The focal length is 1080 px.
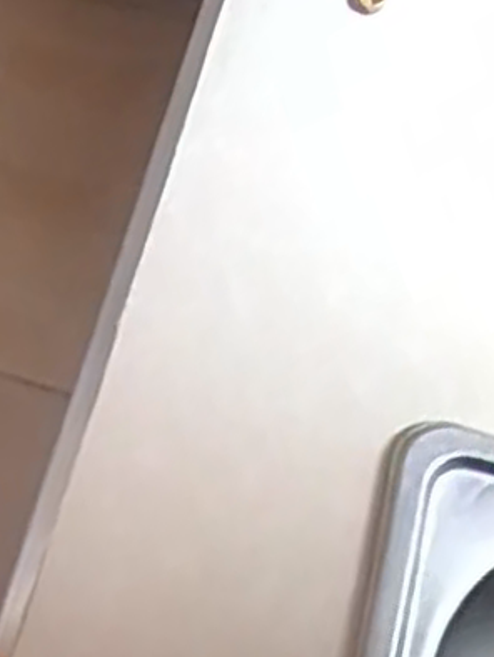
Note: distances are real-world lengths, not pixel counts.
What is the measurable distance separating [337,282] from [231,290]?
0.065m

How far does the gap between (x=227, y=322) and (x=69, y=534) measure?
152 mm

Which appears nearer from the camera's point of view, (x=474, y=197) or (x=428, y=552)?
(x=428, y=552)

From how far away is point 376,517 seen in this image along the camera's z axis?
2.025 feet

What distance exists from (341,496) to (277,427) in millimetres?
51

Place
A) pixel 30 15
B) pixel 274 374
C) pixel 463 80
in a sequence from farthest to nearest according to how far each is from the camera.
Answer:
1. pixel 30 15
2. pixel 463 80
3. pixel 274 374

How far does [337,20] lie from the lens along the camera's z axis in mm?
722

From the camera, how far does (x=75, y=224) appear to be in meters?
1.431

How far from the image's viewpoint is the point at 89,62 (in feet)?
5.080

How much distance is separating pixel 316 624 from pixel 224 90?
0.325m

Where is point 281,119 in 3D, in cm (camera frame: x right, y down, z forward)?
(2.3, -13.5, 69.7)

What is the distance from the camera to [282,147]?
2.275 ft

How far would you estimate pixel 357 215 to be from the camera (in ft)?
2.254

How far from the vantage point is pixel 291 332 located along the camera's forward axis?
659 millimetres

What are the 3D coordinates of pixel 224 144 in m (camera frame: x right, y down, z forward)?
(-0.014, -0.118, 0.688)

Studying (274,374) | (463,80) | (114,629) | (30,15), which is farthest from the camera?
(30,15)

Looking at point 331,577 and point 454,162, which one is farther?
point 454,162

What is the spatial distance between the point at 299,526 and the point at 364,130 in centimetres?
25.3

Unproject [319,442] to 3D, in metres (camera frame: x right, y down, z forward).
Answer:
(0.040, 0.063, 0.636)

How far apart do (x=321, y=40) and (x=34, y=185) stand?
0.837 meters

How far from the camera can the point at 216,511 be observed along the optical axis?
62.1 cm

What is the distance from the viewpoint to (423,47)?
2.378 feet

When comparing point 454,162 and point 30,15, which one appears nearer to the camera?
point 454,162
